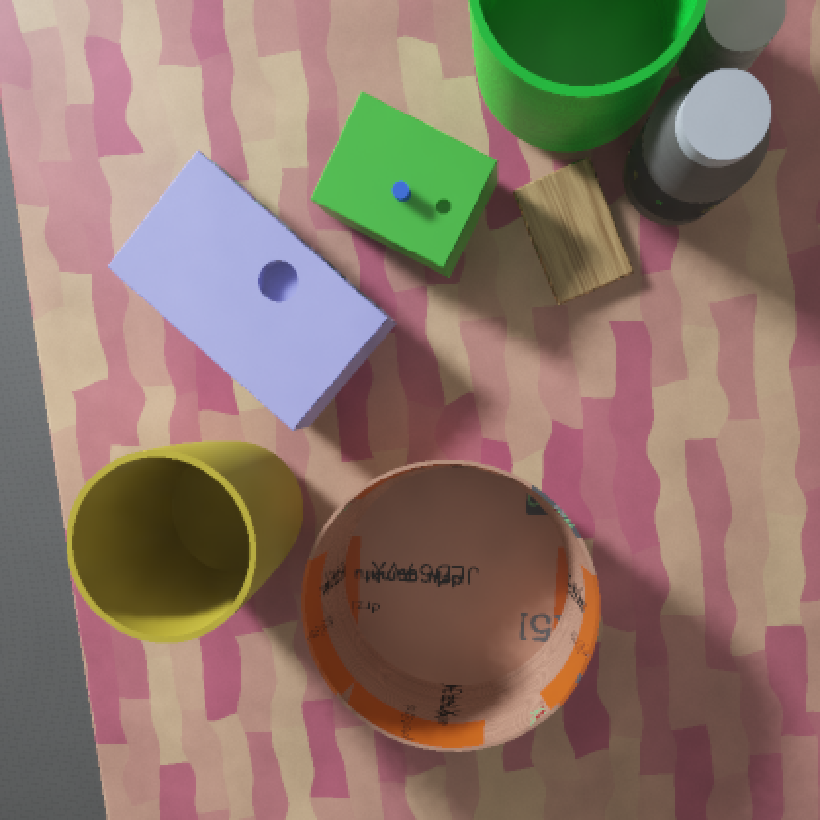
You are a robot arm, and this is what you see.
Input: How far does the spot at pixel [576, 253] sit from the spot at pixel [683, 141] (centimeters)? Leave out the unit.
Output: 9
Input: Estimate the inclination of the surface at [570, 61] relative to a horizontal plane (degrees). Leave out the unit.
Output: 0
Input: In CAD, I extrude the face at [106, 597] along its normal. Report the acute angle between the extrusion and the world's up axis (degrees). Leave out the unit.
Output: 89
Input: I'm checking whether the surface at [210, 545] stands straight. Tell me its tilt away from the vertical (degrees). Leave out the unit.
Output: 90
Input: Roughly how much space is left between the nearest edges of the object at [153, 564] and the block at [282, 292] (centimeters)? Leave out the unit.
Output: 2
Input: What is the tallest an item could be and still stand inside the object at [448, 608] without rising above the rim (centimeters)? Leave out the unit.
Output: 6
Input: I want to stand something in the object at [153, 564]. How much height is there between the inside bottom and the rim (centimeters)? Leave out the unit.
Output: 10
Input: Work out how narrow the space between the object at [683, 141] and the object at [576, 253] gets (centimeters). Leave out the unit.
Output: 1
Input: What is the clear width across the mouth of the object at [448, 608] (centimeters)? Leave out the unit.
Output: 12
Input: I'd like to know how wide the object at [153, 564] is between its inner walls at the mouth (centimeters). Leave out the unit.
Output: 7
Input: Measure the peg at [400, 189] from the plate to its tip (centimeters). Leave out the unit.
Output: 1
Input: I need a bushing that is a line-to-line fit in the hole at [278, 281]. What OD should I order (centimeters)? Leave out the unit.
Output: 2
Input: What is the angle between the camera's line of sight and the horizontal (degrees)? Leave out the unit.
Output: 84
